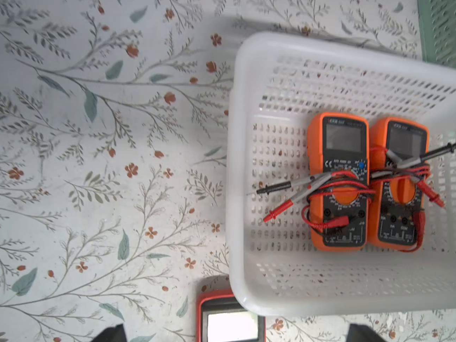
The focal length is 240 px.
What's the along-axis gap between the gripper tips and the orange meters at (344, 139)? Roughly 25.9 cm
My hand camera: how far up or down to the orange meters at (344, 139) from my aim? 1.7 cm up
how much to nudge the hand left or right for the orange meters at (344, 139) 15.0 cm to the right
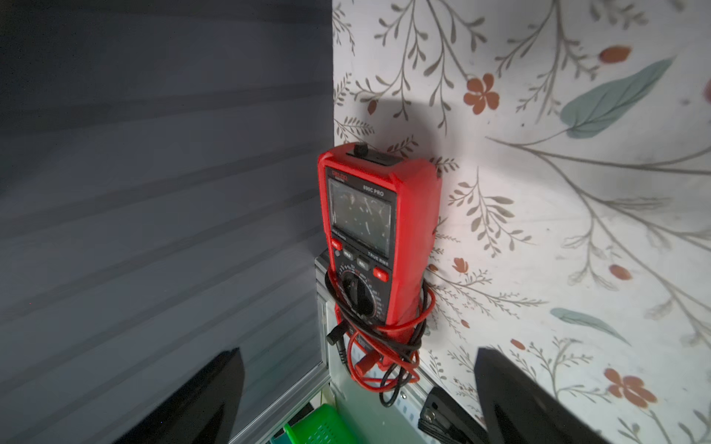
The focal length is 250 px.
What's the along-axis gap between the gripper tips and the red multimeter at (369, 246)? Roughly 8.2 cm
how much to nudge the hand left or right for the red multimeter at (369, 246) 1.0 cm to the right
